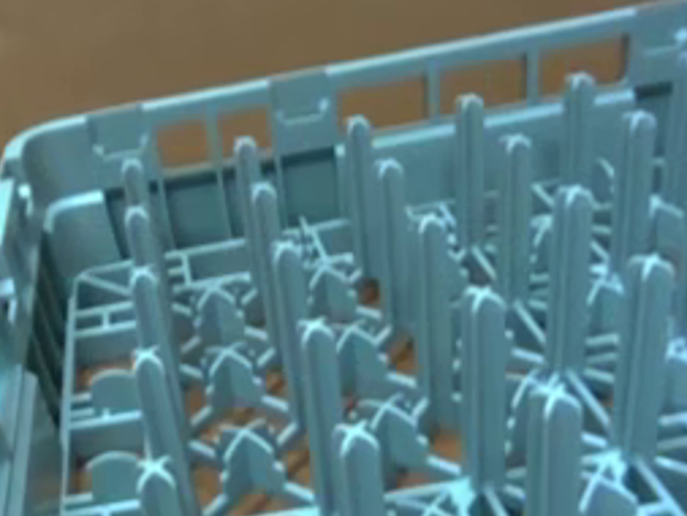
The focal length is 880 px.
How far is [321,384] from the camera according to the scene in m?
0.274

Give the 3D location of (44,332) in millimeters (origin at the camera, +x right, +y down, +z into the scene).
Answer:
(-132, 33, 373)

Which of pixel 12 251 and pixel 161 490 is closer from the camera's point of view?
pixel 161 490

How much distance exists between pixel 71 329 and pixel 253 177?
115 mm

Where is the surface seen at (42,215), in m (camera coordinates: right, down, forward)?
(-0.153, -0.022, 0.431)

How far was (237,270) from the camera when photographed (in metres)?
0.464

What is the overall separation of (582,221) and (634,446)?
0.081m

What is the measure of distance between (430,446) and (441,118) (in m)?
0.192

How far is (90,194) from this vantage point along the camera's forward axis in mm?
445

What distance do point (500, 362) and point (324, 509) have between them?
7.7 cm

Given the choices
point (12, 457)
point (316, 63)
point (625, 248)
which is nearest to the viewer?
point (12, 457)

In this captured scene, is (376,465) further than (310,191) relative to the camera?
No

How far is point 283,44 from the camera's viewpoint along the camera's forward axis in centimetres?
57.8

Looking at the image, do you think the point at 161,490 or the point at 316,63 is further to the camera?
the point at 316,63

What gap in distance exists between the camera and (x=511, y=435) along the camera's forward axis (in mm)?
332

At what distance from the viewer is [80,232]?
17.56 inches

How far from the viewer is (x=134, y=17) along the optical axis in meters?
0.554

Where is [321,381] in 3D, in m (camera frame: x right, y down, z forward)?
(-0.008, 0.038, 0.274)

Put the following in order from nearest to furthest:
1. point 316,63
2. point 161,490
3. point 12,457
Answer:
point 161,490 → point 12,457 → point 316,63

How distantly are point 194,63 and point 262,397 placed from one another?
0.289 m

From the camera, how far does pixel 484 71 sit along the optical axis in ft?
1.599

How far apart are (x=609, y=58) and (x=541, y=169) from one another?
0.297 ft

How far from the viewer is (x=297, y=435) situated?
1.135ft
